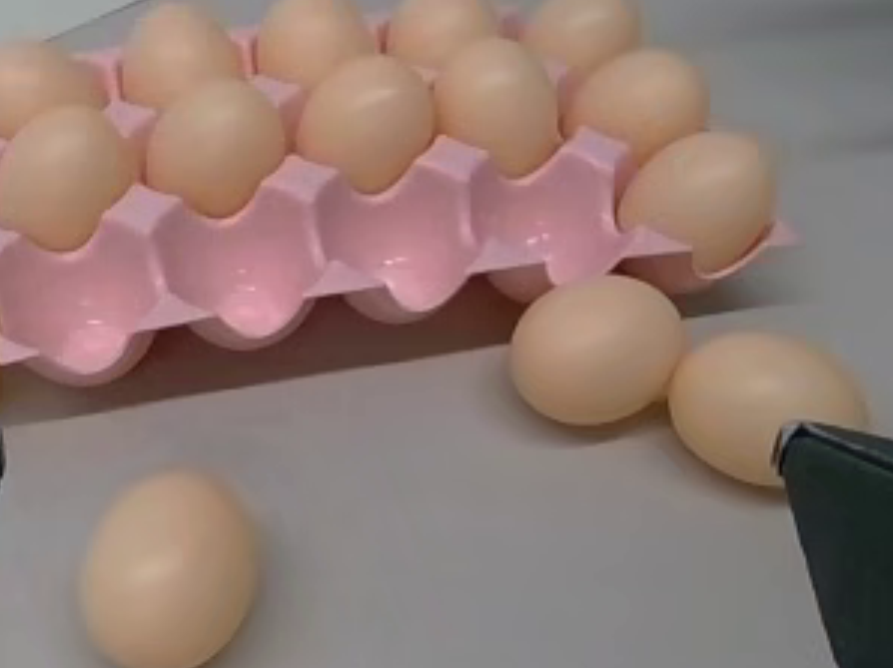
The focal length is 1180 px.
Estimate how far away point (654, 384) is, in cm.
30.1
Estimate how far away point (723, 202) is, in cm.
32.4
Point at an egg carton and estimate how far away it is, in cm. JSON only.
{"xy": [235, 280], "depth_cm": 33.0}
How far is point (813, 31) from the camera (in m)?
0.462
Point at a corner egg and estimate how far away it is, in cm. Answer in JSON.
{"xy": [495, 94], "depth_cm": 34.6}
